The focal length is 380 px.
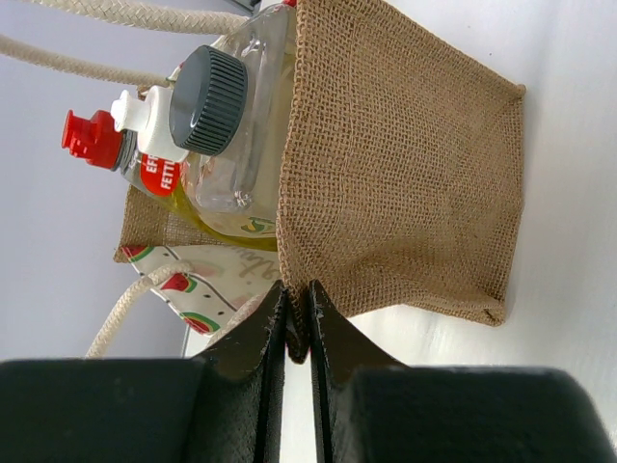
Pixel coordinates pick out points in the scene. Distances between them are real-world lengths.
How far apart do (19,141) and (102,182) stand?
102 millimetres

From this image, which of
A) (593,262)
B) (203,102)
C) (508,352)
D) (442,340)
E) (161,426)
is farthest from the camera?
(442,340)

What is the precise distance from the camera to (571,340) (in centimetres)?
18.2

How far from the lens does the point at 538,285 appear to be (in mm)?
197

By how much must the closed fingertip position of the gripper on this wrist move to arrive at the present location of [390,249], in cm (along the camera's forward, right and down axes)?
(1.0, 3.8, -1.4)

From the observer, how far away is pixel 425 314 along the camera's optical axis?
246 mm

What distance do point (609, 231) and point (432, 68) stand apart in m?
0.114

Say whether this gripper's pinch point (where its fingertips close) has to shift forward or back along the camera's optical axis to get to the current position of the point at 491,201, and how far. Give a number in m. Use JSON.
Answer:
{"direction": "forward", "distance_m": 0.045}

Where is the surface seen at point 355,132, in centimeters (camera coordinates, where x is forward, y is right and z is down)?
(13.7, 1.7, -3.7)

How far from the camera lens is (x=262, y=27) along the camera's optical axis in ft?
0.415

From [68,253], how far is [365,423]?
585 mm

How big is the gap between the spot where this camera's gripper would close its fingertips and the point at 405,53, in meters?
0.102

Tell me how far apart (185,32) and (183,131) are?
4.9 centimetres

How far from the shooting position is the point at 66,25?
18.15 inches

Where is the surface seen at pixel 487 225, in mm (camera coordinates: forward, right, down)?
(195, 93, -5)

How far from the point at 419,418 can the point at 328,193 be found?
0.104 meters

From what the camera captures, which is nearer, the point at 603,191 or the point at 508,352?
the point at 603,191

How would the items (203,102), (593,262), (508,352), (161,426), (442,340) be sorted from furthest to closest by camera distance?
(442,340), (508,352), (593,262), (203,102), (161,426)

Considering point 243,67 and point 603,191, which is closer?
point 243,67

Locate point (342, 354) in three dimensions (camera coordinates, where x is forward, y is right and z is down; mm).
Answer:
(78, 7, 25)

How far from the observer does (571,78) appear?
0.656 feet

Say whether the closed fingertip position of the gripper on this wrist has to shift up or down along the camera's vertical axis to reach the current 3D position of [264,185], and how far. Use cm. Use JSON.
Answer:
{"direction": "up", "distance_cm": 3.7}

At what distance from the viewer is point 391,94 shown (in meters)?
0.147

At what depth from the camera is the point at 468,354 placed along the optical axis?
8.65 inches

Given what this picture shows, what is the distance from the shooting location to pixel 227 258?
271 millimetres

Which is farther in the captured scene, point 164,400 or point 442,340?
point 442,340

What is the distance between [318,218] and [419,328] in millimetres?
151
